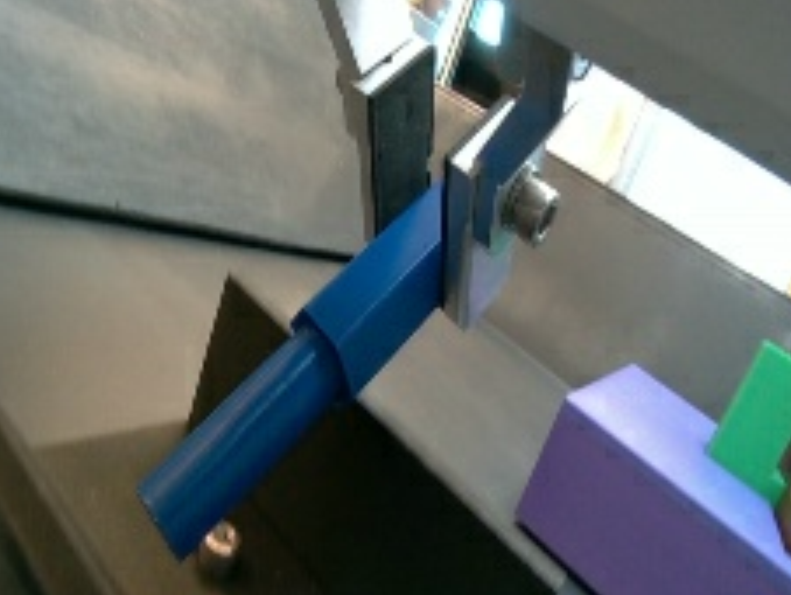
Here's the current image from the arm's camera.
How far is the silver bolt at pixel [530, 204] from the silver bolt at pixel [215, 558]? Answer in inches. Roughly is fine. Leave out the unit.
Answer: 4
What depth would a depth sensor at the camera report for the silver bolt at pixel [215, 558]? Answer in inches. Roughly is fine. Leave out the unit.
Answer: 5
